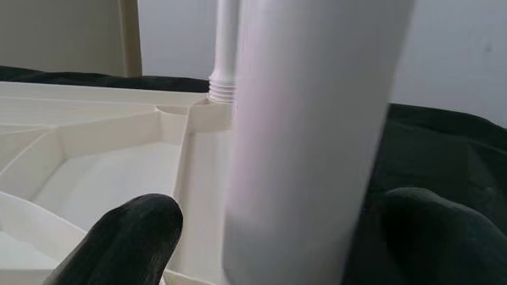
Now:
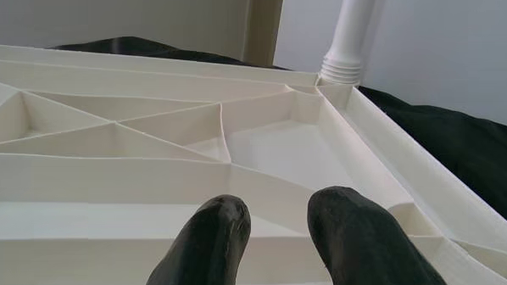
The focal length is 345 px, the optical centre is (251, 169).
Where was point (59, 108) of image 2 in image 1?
out of view
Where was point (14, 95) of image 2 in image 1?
out of view
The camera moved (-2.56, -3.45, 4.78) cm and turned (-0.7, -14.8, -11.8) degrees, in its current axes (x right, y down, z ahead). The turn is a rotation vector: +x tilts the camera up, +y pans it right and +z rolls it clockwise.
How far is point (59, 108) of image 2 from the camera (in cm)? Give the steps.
Same point in image 1: out of view, so can't triangulate
Depth by eye: about 23.9 cm
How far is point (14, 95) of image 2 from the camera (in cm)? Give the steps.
Same point in image 1: out of view, so can't triangulate
Depth by eye: about 23.7 cm
